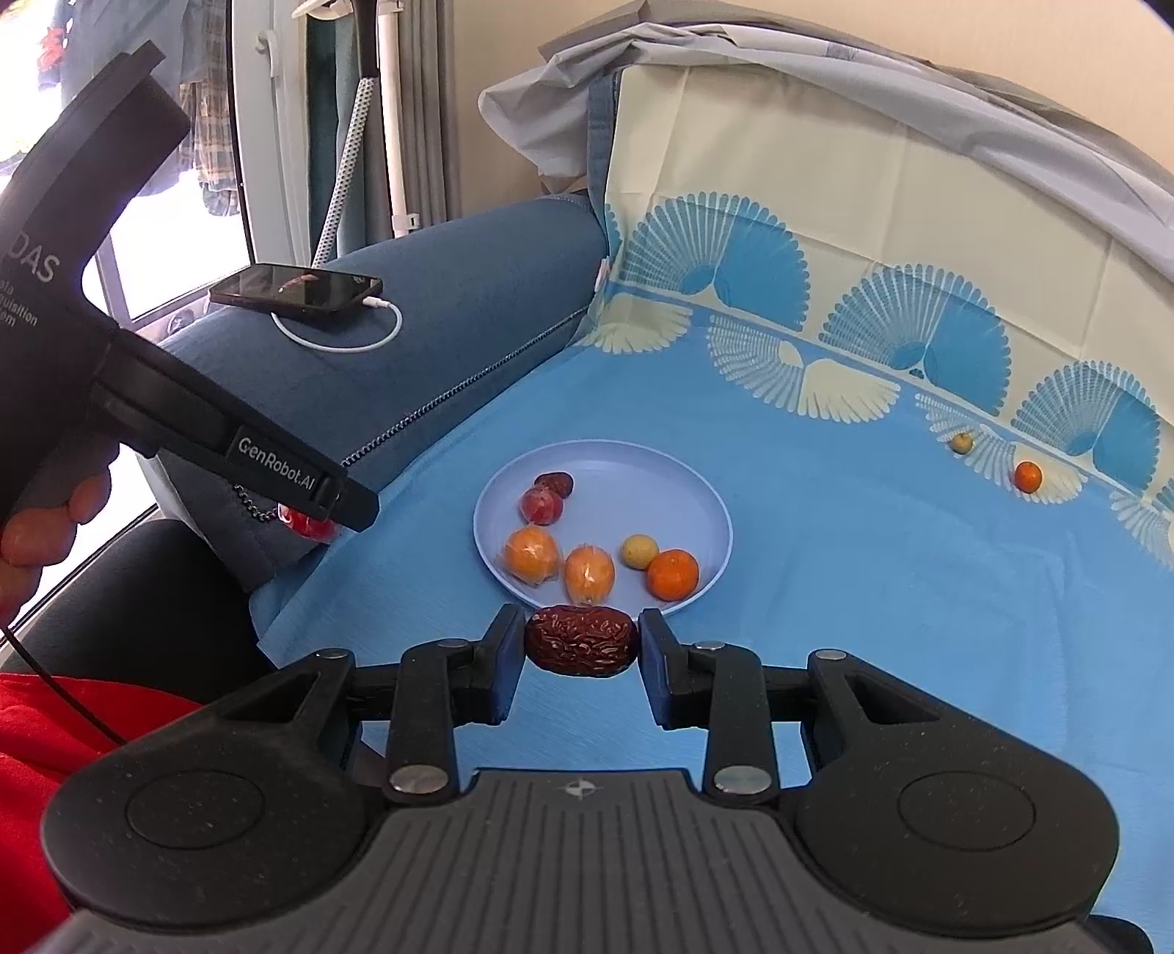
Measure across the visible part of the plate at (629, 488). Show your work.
True span ~ 20.2 cm
Opposite edges: (474, 513), (732, 540)
Span in the image = sqrt((732 - 474)**2 + (540 - 513)**2) = 259 px
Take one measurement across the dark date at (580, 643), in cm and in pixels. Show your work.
True span ~ 1.8 cm
Opposite edges: (580, 675), (582, 606)
Span in the image = sqrt((582 - 580)**2 + (675 - 606)**2) = 69 px
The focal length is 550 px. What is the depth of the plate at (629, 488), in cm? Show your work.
Distance from the camera = focal length * true span / span in the image = 550 * 20.2 / 259 = 42.9 cm
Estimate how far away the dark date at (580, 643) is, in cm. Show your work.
Distance from the camera = focal length * true span / span in the image = 550 * 1.8 / 69 = 14.3 cm
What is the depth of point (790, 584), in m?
0.407
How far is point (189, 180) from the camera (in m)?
1.488
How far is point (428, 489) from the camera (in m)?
0.463
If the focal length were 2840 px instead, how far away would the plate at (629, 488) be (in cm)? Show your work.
Distance from the camera = focal length * true span / span in the image = 2840 * 20.2 / 259 = 221.5 cm
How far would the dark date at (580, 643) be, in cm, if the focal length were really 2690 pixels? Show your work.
Distance from the camera = focal length * true span / span in the image = 2690 * 1.8 / 69 = 70.2 cm
